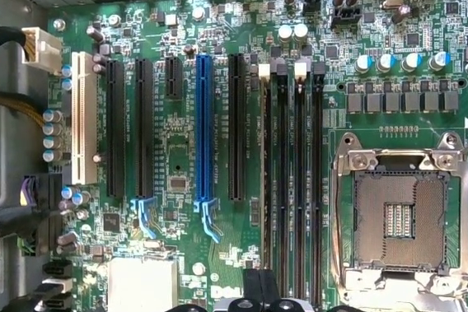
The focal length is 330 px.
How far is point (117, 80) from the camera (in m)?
0.210
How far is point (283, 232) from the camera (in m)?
0.200
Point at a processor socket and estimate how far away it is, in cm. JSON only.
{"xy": [402, 219], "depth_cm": 19.0}
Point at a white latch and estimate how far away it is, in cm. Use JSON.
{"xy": [265, 71], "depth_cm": 18.5}
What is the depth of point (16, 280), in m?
0.215
